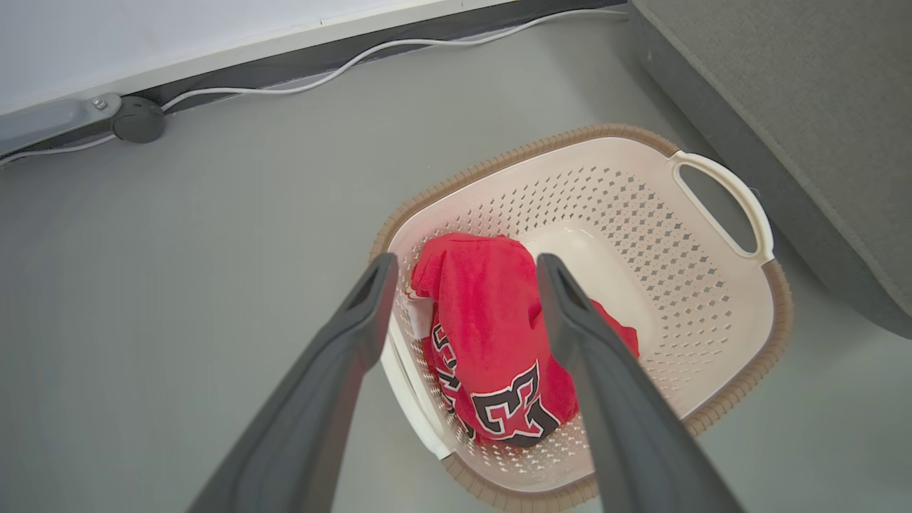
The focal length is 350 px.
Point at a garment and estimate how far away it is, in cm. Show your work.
Location: (504, 382)
Edges: (455, 234), (523, 446)
Span in the image = sqrt((523 - 455)^2 + (446 - 234)^2) = 223 px
Actual span: about 16.2 cm
Distance from the camera = focal length * actual span / span in the image = 350 * 16.2 / 223 = 25.4 cm
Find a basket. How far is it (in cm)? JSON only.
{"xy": [584, 193], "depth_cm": 35.6}
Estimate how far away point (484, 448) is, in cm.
23.2
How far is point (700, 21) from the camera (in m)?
0.35
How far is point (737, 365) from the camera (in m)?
0.23
